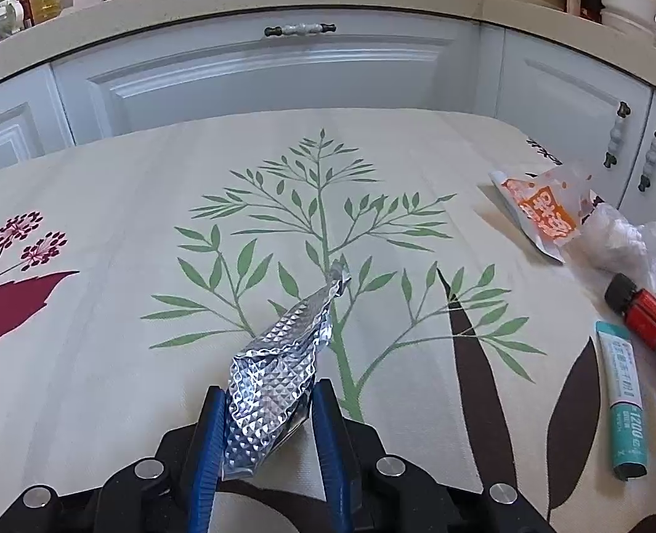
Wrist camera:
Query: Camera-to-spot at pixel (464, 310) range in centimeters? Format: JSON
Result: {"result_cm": 17.2}
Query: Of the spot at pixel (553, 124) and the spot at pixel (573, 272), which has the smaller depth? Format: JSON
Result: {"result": "spot at pixel (573, 272)"}
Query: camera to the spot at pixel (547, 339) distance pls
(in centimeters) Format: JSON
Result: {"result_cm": 15.9}
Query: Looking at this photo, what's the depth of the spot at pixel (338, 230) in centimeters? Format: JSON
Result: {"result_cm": 21.8}
